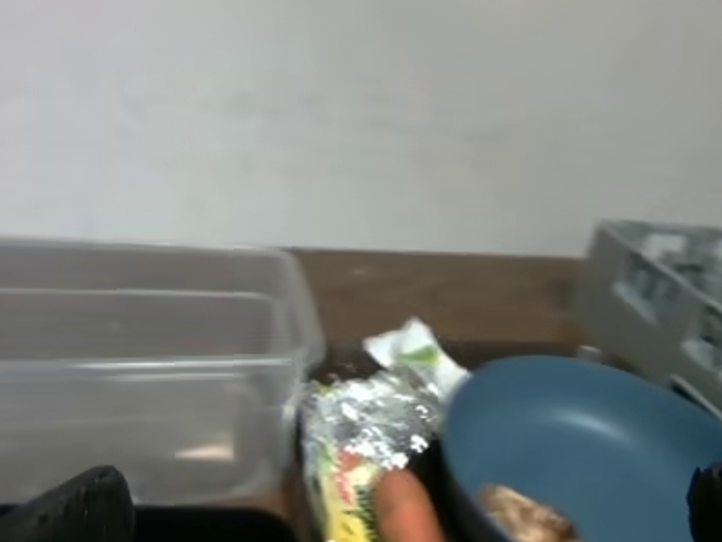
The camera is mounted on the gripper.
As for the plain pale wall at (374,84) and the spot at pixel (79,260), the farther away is the plain pale wall at (374,84).
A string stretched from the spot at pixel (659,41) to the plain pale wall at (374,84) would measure 33.8 cm.
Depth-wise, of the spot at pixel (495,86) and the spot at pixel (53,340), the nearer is the spot at pixel (53,340).
